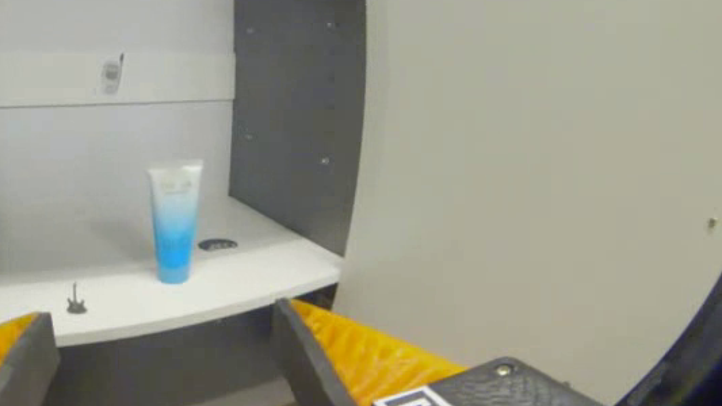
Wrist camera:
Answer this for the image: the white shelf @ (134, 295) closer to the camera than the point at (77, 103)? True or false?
true
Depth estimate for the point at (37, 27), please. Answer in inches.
about 14.9 in
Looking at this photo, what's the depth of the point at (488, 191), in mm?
about 354 mm
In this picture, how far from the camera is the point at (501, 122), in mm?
about 328 mm
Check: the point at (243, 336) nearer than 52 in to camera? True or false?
true
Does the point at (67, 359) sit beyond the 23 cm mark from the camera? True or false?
true
